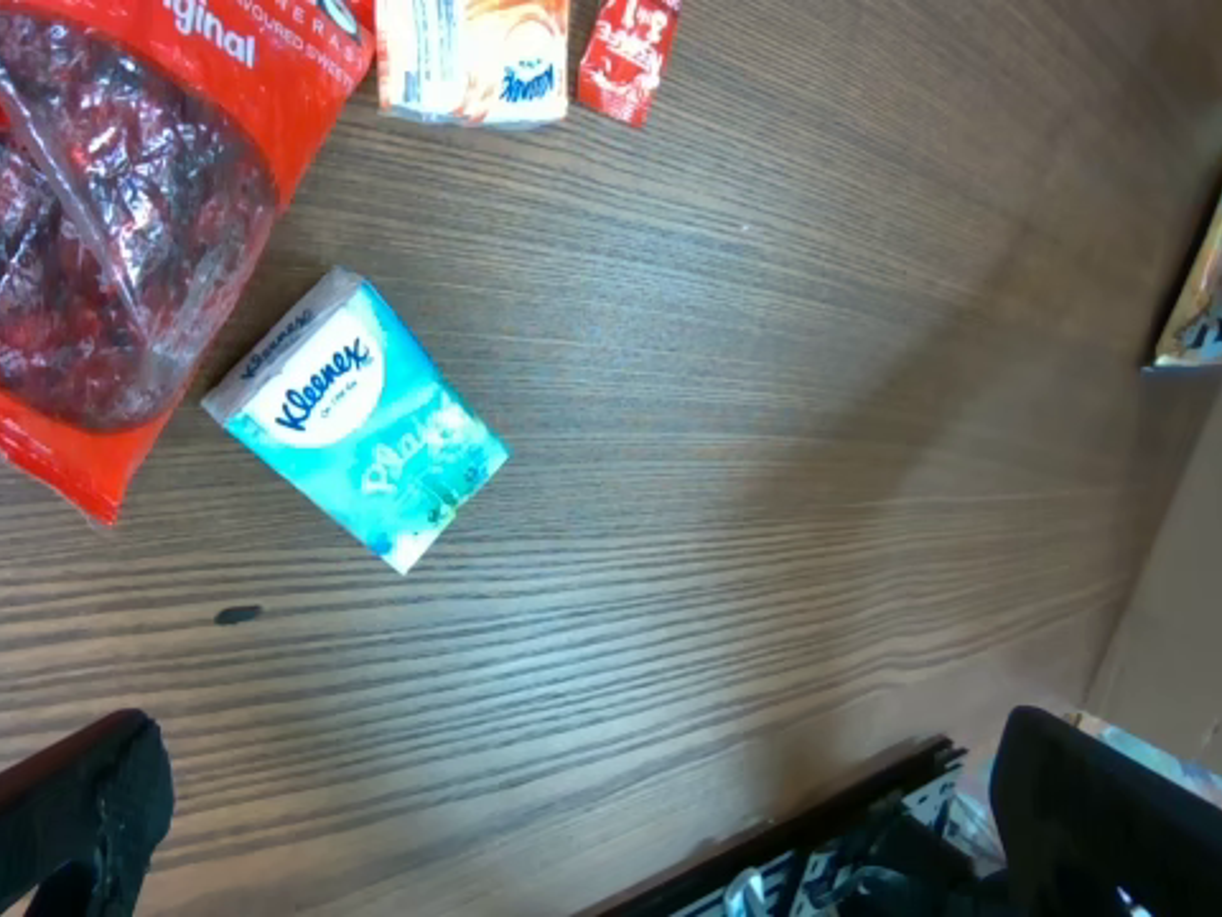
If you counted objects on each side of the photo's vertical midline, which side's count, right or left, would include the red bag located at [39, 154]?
left
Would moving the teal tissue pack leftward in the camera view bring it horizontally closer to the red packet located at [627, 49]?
no
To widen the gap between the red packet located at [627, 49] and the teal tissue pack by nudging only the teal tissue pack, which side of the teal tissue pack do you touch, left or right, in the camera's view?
right
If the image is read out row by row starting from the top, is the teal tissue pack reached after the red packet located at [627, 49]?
yes
